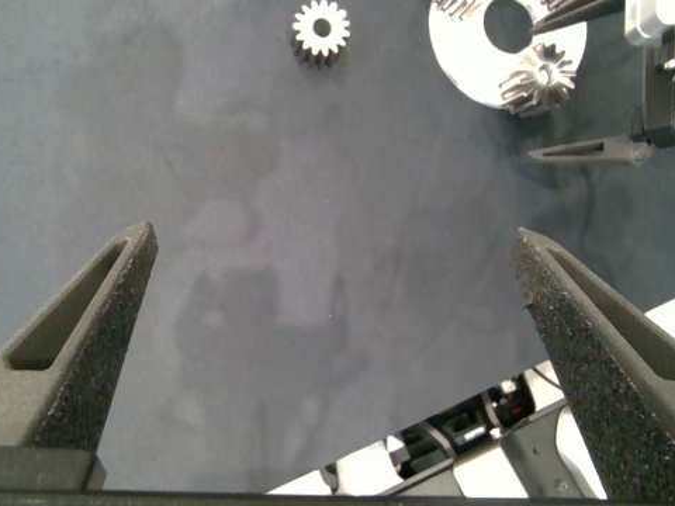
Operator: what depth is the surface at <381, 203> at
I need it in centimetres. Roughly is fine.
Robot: About 38 cm from the camera.
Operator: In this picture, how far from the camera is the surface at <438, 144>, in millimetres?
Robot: Approximately 387 mm.
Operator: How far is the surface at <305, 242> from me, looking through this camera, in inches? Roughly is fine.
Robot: Roughly 14 in.
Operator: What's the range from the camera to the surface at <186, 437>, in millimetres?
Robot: Roughly 339 mm.
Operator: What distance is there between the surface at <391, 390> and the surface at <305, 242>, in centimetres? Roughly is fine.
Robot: Looks like 14 cm.
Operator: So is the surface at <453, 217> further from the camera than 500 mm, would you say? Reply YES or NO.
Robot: NO
